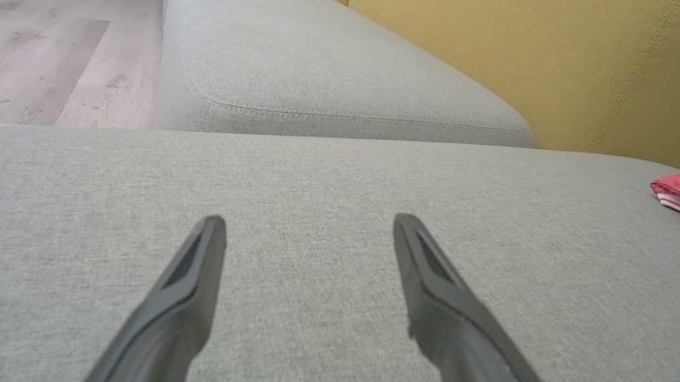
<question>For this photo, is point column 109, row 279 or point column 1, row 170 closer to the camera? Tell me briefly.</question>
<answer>Point column 109, row 279 is closest.</answer>
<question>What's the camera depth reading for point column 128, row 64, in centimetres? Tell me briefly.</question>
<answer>About 147.2 cm.</answer>
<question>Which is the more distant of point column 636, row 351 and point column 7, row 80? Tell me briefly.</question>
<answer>The farther one is point column 7, row 80.</answer>
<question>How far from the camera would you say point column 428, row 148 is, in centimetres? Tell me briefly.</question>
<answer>About 39.6 cm.</answer>
